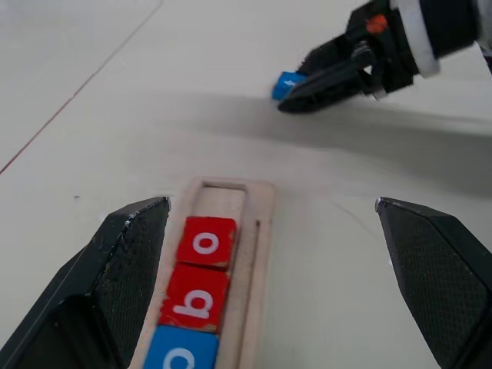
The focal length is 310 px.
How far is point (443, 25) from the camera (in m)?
0.177
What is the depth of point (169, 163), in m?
0.225
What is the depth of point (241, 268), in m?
0.172
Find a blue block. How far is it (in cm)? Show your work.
Position in the image: (177, 347)
Endpoints: (150, 347), (217, 347)
Apparent size = 217 - 150 = 67 px
Real size ≈ 3.2 cm
Depth = focal length × real size / apparent size = 310 × 3.2 / 67 = 14.8 cm
